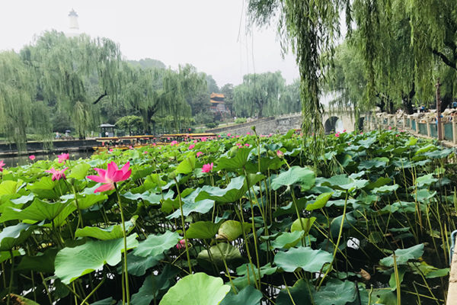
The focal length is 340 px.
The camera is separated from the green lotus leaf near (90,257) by 1.73 m.
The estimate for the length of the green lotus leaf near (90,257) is 0.44 m.
